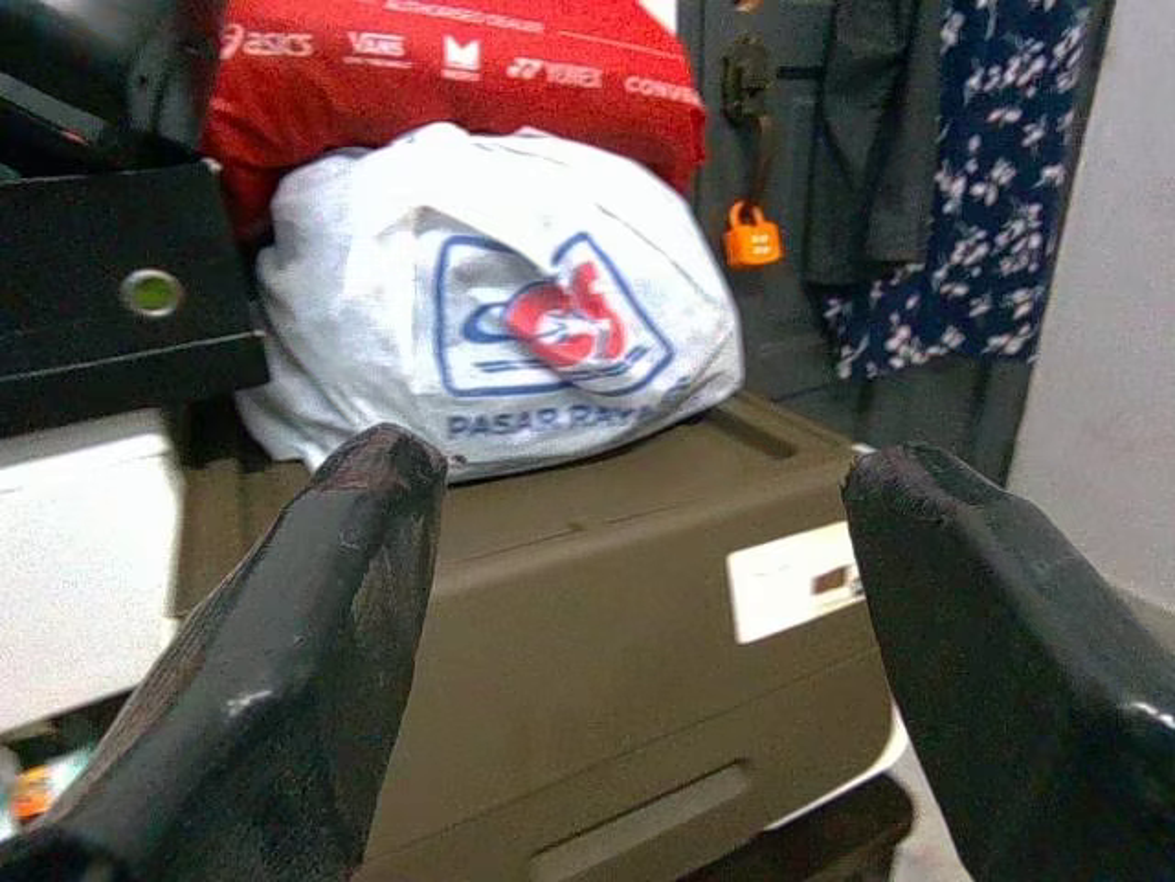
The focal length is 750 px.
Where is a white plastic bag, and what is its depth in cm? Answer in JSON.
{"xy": [511, 298], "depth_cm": 43.4}
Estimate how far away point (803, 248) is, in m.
0.946
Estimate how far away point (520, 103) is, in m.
0.493
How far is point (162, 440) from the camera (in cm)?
41.4
